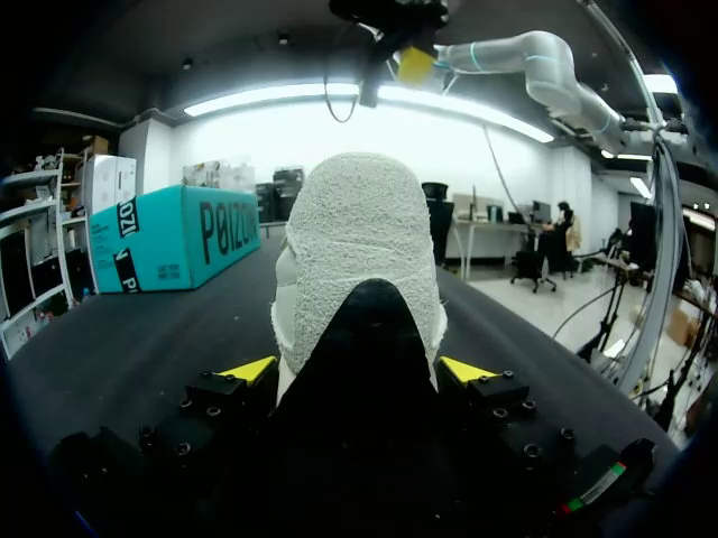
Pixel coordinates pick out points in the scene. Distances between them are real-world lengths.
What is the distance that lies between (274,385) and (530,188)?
4.78 m

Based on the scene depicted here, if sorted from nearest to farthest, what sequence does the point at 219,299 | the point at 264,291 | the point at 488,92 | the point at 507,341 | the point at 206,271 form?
the point at 507,341 → the point at 219,299 → the point at 264,291 → the point at 206,271 → the point at 488,92

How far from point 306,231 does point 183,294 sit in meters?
0.30

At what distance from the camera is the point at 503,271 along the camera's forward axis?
3.17 m

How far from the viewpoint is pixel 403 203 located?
0.09 metres

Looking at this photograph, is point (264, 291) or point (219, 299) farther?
point (264, 291)

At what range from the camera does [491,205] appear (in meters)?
2.94

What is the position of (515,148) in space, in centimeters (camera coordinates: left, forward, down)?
(-275.9, 307.4, -224.7)

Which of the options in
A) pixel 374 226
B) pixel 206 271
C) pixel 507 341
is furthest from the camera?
pixel 206 271

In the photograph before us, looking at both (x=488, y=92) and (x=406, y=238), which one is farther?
(x=488, y=92)

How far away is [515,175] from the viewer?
10.512 ft

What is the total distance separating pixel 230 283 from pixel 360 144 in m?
3.09

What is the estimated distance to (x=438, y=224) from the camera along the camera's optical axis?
2.05 meters

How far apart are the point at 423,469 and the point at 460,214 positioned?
3454 millimetres

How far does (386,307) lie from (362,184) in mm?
50

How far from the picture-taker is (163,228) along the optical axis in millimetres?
253

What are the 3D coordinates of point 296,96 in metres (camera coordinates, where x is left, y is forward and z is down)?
(0.878, 2.538, -2.498)

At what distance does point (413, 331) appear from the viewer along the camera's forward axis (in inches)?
3.09

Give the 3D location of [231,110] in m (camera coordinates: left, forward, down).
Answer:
(1.865, 2.455, -2.409)

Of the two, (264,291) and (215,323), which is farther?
(264,291)

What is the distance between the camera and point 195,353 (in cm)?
15.0

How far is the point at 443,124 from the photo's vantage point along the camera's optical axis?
113.27 inches

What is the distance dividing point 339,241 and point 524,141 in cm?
490.0
